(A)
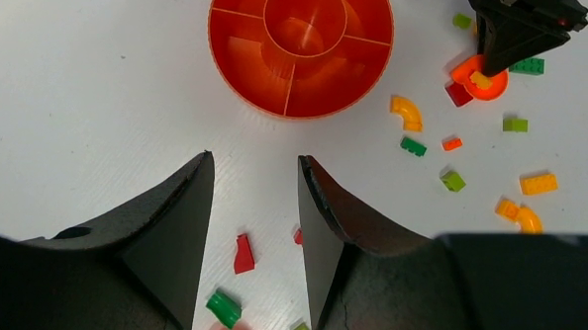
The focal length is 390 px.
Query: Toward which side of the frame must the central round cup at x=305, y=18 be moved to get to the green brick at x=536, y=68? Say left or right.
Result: Right.
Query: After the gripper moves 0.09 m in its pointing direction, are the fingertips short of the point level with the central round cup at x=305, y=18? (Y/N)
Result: Y.
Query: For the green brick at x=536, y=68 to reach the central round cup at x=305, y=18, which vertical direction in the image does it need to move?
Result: Up.
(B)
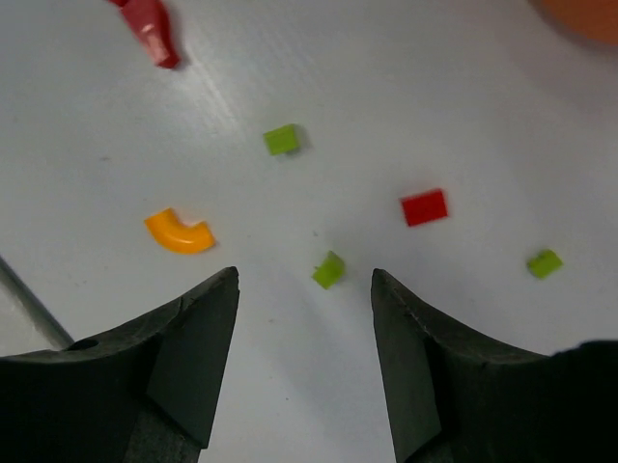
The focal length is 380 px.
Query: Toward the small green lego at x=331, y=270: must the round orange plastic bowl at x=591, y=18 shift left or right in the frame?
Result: Left.
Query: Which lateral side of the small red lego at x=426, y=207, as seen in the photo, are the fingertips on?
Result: Left.
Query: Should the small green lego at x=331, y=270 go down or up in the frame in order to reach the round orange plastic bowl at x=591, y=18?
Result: Up.
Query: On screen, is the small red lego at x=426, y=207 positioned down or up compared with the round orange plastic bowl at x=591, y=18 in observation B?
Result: Down.
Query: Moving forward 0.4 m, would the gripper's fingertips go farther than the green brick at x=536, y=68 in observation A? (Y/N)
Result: Y.
